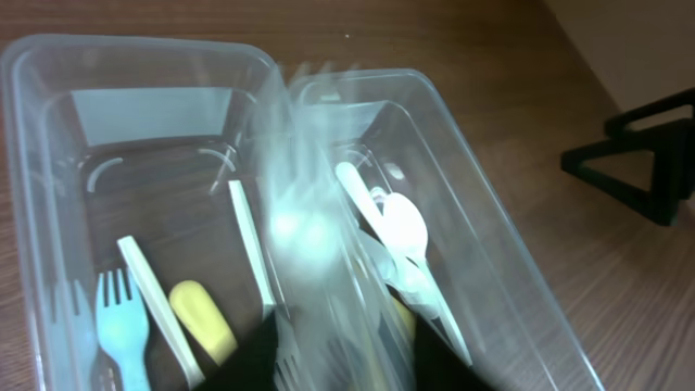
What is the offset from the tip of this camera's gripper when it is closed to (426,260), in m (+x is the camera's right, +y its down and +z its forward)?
(0.076, 0.027, 0.243)

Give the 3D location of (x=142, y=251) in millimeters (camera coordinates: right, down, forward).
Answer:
(-139, 37, 236)

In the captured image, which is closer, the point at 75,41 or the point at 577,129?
the point at 75,41

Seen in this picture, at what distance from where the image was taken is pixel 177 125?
25.7 centimetres

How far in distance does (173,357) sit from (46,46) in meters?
0.18

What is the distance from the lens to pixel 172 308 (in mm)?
229

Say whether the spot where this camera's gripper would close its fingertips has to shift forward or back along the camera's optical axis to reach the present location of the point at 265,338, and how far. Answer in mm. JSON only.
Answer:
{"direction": "back", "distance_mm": 23}

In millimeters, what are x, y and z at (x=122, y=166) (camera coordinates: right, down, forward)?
(-162, -21, 251)

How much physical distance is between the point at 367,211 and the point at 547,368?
0.722ft

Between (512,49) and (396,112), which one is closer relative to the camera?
(396,112)

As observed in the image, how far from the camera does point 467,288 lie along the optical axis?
334 mm

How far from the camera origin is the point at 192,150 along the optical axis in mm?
278

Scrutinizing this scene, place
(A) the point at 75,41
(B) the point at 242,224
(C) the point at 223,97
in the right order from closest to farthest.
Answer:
1. (A) the point at 75,41
2. (C) the point at 223,97
3. (B) the point at 242,224

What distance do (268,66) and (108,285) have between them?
17.0 cm

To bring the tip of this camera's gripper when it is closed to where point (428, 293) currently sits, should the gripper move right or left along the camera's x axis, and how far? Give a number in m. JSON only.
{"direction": "right", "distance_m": 0.073}

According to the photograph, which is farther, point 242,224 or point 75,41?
point 242,224

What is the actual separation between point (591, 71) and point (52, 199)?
2.939ft

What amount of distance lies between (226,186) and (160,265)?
0.249ft

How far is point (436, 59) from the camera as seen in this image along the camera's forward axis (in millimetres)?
483

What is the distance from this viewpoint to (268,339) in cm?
7.3

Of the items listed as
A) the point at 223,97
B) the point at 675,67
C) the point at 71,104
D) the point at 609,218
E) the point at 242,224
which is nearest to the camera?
the point at 71,104

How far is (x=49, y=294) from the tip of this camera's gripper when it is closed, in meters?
0.13

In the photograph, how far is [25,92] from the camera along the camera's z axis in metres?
0.16

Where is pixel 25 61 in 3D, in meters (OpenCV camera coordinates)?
(-0.147, -0.062, 0.159)

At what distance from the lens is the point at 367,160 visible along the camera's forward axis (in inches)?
13.96

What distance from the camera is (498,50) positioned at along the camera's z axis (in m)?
0.58

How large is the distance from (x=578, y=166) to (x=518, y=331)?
154 mm
